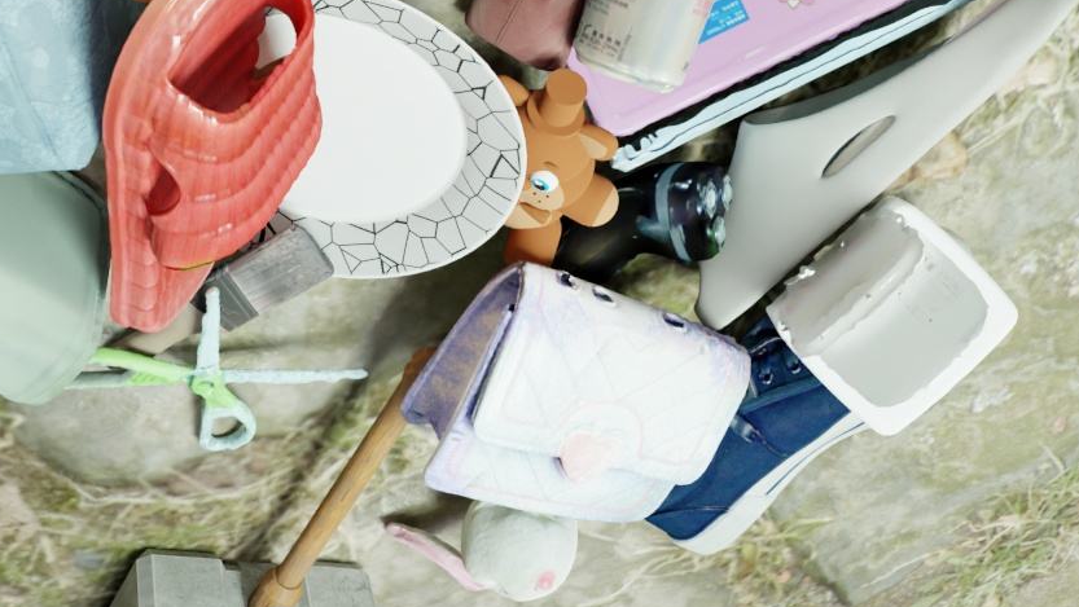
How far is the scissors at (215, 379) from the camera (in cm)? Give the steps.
Opposite edges: (67, 388), (365, 371)
Physical size parallel to the image plane: about 16.1 cm
Size in the image = sqrt((365 - 67)^2 + (388 - 371)^2) = 298 px
Focal length: about 1190 px
Distance from the camera = focal length * physical size / size in the image = 1190 * 16.1 / 298 = 64.3 cm
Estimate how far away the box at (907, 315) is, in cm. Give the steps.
Opposite edges: (818, 381), (966, 249)
Physical size parallel to the image plane: about 10.5 cm
Size in the image = sqrt((966 - 818)^2 + (381 - 249)^2) = 198 px
Distance from the camera = focal length * physical size / size in the image = 1190 * 10.5 / 198 = 63.1 cm
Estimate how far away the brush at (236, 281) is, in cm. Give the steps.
Opposite edges: (144, 353), (306, 229)
Physical size parallel to the image plane: about 10.5 cm
Size in the image = sqrt((306 - 144)^2 + (353 - 229)^2) = 204 px
Distance from the camera = focal length * physical size / size in the image = 1190 * 10.5 / 204 = 61.2 cm
